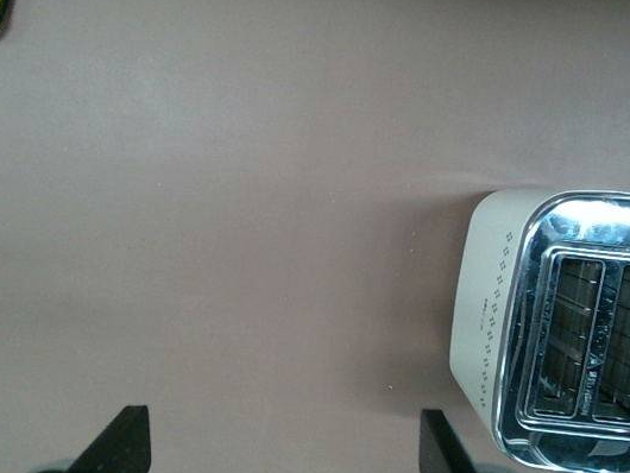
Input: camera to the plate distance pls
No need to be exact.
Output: I can't tell, because I don't see any plate.
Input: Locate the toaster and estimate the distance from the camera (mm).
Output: x=584, y=328, 392 mm
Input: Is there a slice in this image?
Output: No
